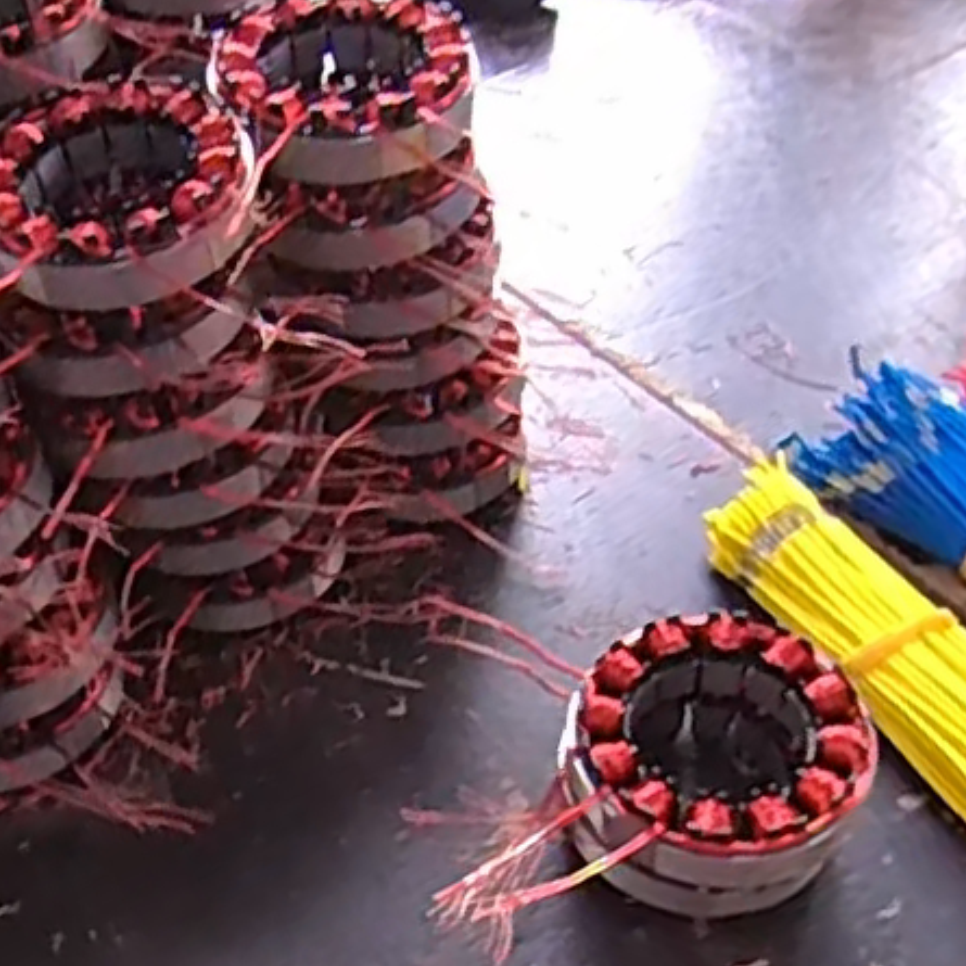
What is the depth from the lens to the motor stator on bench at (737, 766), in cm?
40.6
